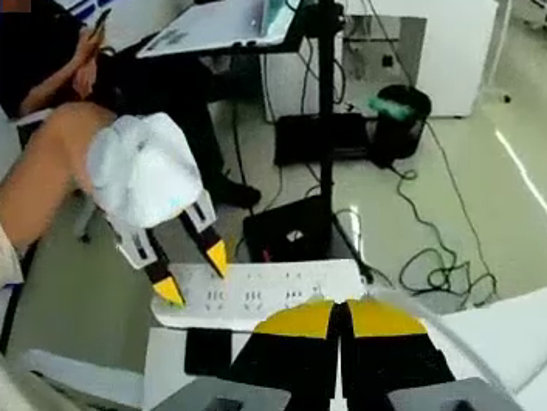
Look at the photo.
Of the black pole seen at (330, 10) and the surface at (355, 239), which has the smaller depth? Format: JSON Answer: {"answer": "black pole seen at (330, 10)"}
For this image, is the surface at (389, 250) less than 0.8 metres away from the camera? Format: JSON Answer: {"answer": false}
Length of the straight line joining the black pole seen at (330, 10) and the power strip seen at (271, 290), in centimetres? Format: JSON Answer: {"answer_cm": 51.6}
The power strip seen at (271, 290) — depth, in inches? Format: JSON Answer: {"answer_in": 13.2}
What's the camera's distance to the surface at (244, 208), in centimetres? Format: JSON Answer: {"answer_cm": 142.1}
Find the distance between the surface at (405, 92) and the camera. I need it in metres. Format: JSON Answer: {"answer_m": 1.368}
